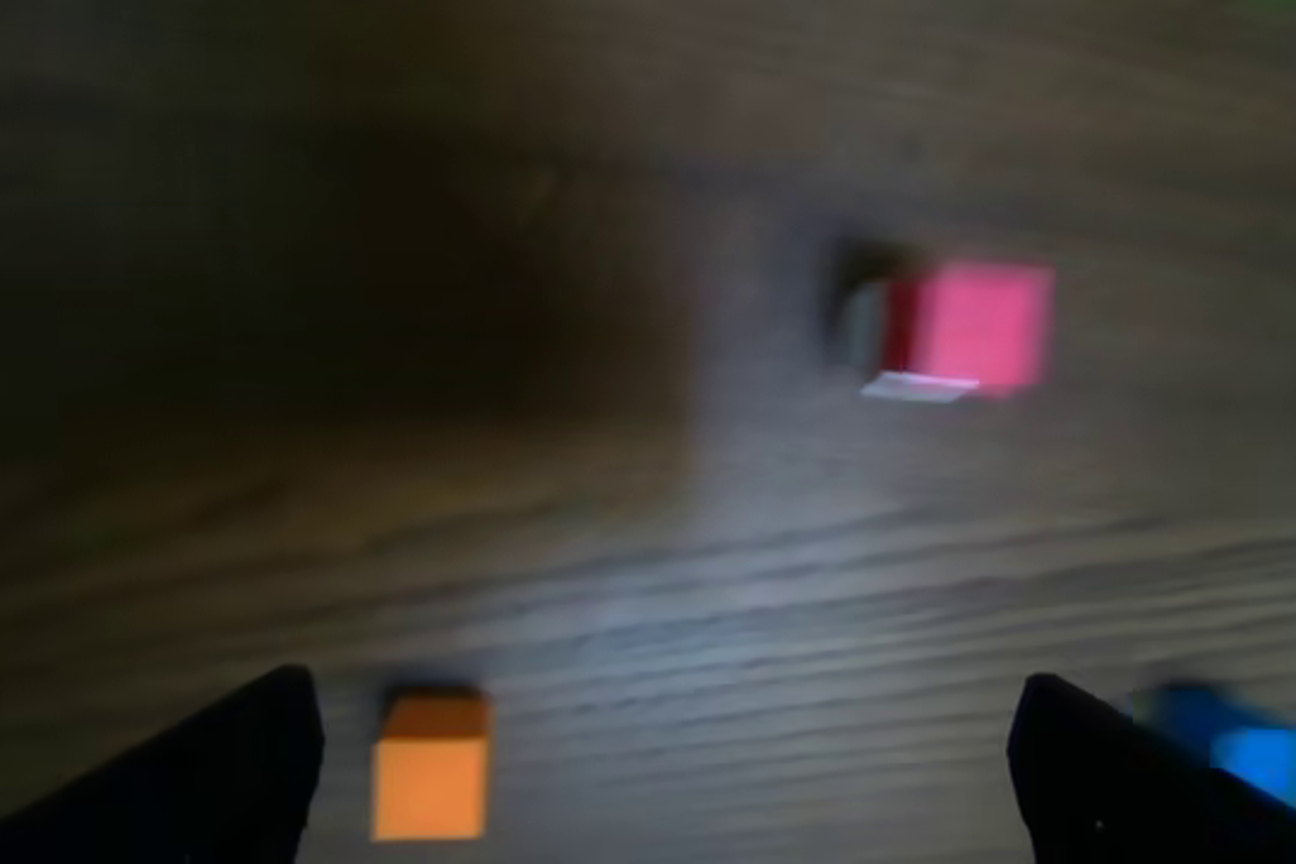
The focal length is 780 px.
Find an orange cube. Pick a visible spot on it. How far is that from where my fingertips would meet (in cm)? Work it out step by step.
Where the fingertips would meet: at (659, 720), depth ≈ 9.7 cm
Orange cube: at (435, 740), depth ≈ 18.5 cm
Ahead = object depth - fingertip depth = 18.5 - 9.7 = 8.8 cm
Right of the fingertips ≈ -5.3 cm
Down from the fingertips ≈ 3.7 cm
Distance = sqrt(ahead^2 + right^2 + down^2) = sqrt(8.8^2 + (-5.3)^2 + 3.7^2) = 10.9 cm
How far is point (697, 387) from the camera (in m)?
0.205
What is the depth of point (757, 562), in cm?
21.2
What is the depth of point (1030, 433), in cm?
22.0
